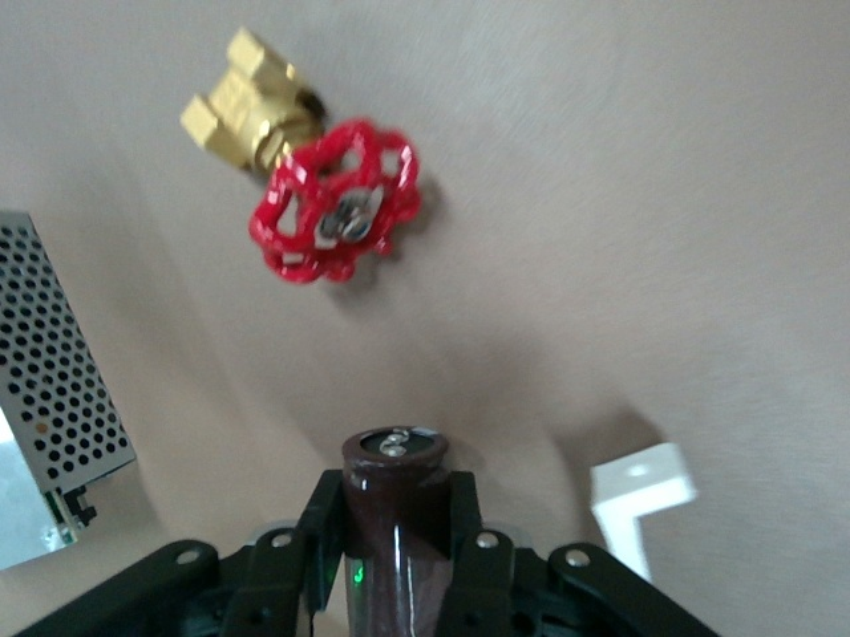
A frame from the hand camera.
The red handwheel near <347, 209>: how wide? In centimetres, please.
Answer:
4.7 cm
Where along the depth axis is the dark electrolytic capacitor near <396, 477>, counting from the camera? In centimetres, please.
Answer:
13.3 cm
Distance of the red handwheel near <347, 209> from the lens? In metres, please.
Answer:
0.134 m
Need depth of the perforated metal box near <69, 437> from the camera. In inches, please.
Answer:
7.2 in
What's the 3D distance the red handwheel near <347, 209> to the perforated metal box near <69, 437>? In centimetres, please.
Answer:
13.9 cm
